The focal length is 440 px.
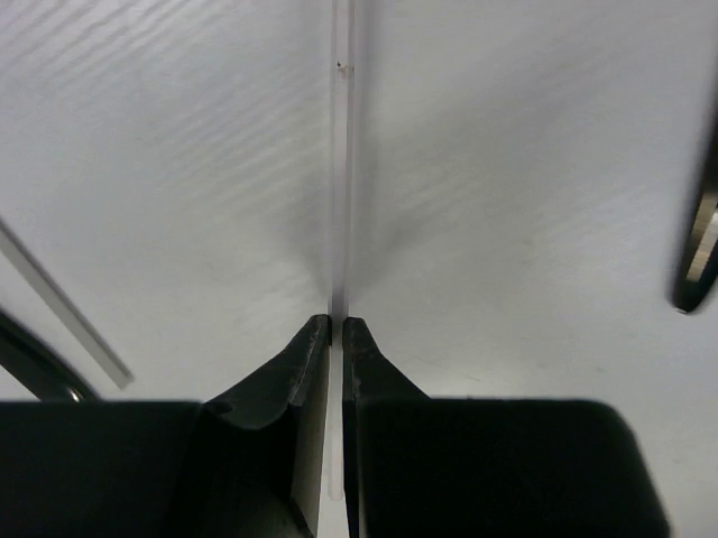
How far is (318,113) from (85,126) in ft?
0.220

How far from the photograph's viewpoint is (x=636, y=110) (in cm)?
12.6

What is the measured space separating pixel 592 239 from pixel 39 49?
175 millimetres

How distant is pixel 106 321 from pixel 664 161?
199mm

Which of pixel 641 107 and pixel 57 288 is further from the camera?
pixel 57 288

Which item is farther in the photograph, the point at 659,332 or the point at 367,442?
the point at 659,332

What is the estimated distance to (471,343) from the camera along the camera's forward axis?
0.571 ft

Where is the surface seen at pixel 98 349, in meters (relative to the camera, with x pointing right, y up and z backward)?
(-0.101, -0.029, -0.171)

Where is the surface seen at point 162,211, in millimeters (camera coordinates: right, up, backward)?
(-62, 21, -140)

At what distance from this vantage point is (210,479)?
45 mm

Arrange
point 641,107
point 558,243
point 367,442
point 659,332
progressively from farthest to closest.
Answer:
point 659,332, point 558,243, point 641,107, point 367,442

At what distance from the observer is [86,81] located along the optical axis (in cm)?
11.8

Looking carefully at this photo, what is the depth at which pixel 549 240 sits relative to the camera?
149 mm

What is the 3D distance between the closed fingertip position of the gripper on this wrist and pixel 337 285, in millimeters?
16

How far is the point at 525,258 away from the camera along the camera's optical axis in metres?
0.153

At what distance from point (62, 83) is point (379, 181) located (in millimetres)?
93

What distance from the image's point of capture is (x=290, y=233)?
14.6cm

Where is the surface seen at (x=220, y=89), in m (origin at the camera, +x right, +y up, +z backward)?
(-0.037, 0.052, -0.120)

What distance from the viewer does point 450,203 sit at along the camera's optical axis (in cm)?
14.1

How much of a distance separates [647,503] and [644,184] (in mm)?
139

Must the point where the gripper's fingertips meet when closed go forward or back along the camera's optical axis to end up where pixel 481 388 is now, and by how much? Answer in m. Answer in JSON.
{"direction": "forward", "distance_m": 0.039}

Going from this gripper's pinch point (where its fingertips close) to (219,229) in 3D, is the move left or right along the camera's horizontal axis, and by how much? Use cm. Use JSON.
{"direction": "left", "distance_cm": 3.9}

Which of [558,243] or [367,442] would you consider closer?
[367,442]

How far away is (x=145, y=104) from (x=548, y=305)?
15.1 centimetres

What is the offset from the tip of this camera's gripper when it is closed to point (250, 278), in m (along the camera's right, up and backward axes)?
(-0.031, 0.016, -0.005)

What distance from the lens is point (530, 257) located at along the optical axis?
6.01 inches

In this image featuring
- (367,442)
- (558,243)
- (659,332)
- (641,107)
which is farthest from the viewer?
(659,332)
